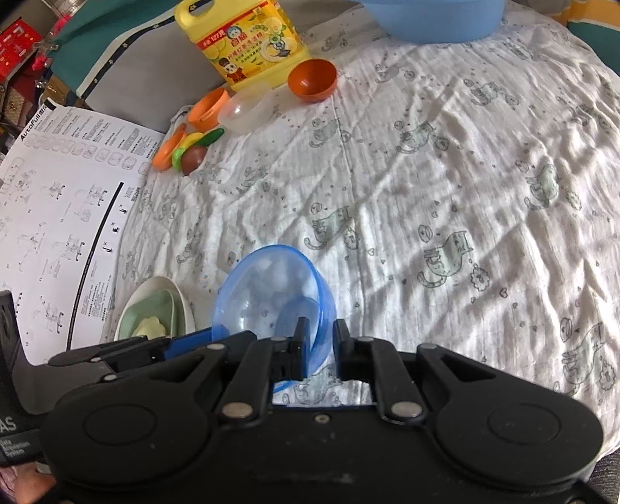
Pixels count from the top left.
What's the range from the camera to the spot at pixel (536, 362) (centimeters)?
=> 13.6 cm.
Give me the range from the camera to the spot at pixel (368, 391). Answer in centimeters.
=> 18.0 cm.
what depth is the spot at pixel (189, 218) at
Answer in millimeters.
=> About 362 mm from the camera.
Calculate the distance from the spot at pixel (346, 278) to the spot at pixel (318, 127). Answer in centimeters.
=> About 20.1 cm.
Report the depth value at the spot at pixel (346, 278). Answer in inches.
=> That's 8.8 in.
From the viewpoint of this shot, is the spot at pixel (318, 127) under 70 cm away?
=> yep
